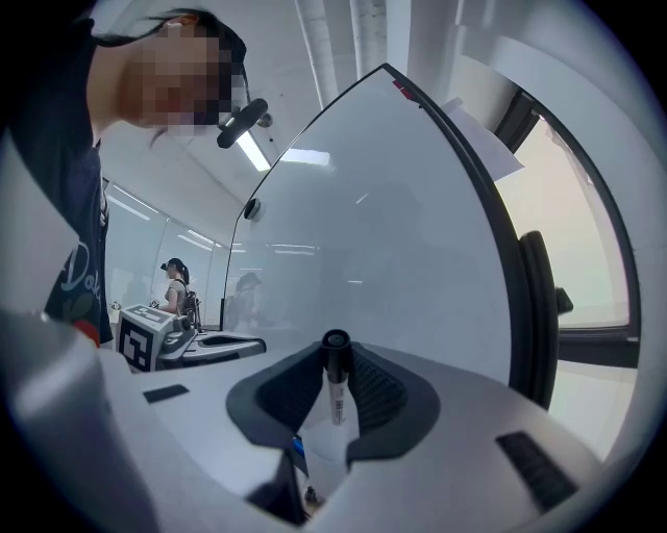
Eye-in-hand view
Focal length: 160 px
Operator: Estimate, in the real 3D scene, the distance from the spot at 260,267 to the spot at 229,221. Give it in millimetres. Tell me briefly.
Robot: The distance is about 3416 mm.
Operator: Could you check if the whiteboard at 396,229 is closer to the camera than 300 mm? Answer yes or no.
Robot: yes
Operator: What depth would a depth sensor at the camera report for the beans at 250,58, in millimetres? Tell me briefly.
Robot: I can't spot any beans.
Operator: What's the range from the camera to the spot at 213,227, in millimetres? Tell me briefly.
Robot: Somewhere near 2620 mm.
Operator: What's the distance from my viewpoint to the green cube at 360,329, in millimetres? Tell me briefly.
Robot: I'd need a view that shows the green cube, and this one doesn't.
